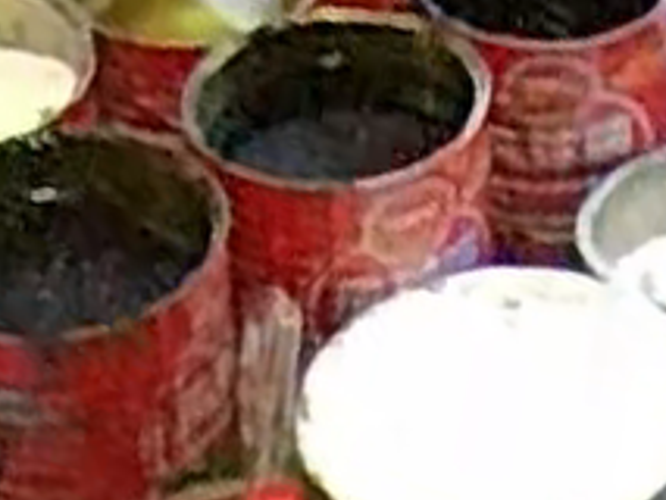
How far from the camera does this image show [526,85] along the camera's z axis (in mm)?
1116

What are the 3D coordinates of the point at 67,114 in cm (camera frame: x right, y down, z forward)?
(-13.1, -6.8, 110.2)

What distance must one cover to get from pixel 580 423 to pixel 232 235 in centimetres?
19.4

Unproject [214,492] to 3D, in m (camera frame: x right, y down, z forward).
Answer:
(-0.055, 0.114, 1.035)

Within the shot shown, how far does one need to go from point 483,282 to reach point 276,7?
0.645 feet

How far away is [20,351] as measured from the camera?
0.989 m

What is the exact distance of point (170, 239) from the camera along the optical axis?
3.506 ft

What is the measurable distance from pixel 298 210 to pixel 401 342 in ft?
0.264

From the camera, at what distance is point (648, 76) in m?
1.119

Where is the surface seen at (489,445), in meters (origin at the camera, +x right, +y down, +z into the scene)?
(0.072, 0.091, 1.004)

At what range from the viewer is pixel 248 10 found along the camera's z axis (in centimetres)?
116.1

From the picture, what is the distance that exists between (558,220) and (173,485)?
0.266 metres

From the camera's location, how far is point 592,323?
1.047 metres

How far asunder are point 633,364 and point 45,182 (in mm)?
303

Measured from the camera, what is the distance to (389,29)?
3.627ft

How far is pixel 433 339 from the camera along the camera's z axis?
1.052 m

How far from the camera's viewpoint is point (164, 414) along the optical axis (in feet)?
3.403
